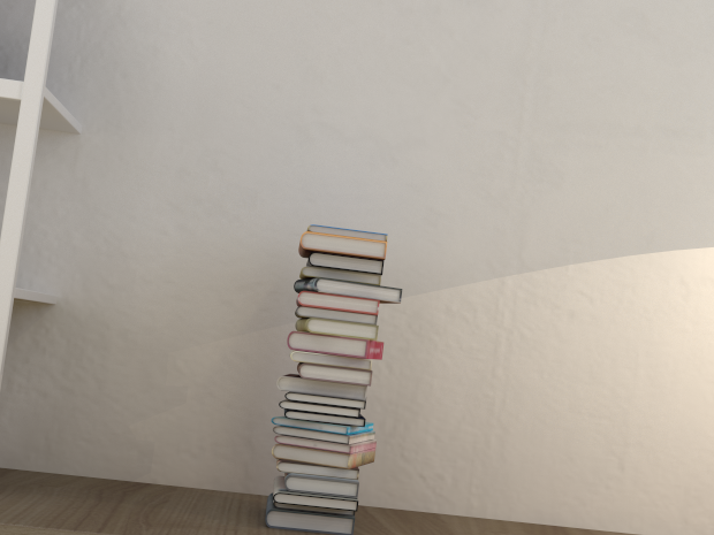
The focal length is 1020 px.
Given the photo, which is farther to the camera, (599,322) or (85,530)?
(599,322)

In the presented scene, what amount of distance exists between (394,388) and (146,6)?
1.25 meters

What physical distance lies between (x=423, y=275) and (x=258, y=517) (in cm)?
82

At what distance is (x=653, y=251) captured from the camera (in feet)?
9.46

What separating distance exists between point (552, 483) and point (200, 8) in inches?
64.4

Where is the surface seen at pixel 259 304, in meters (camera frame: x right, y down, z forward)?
(-0.26, 0.10, 2.79)

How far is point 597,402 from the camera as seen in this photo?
112 inches

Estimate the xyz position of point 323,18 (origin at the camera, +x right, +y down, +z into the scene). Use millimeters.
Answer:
(-94, -695, 2858)

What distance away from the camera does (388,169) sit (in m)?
2.84

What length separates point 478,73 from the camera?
288cm

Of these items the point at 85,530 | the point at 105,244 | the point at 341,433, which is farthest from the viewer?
the point at 105,244

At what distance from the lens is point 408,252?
283 cm

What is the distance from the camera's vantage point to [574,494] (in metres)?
2.82

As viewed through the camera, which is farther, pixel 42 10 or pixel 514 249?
pixel 514 249

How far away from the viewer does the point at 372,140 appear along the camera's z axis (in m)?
2.84

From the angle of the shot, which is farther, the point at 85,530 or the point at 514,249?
the point at 514,249

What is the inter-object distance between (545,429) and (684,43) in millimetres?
1185

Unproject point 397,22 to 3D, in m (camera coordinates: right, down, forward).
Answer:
(0.12, -0.69, 2.87)

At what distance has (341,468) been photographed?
2348mm

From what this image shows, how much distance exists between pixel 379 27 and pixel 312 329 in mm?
983

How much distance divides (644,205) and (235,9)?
127 centimetres

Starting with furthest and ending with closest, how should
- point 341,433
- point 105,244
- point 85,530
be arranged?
point 105,244 > point 341,433 > point 85,530

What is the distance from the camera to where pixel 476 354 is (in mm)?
2824
